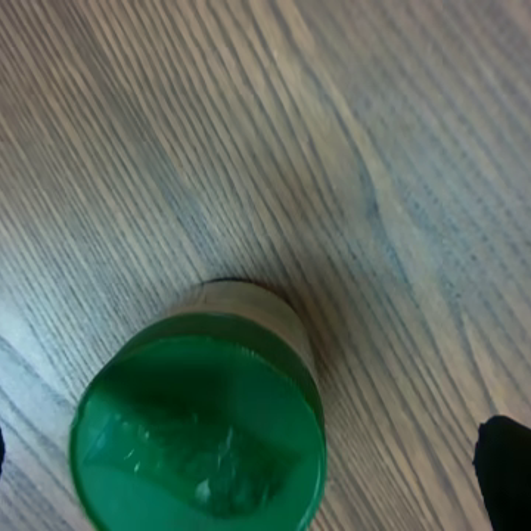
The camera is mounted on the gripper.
Would the hand remain short of the green bottle following a 3 cm forward move along its axis? Return a boolean.
false
Please say if the green bottle is on the left or right of the tool.
Left, judging by the image.
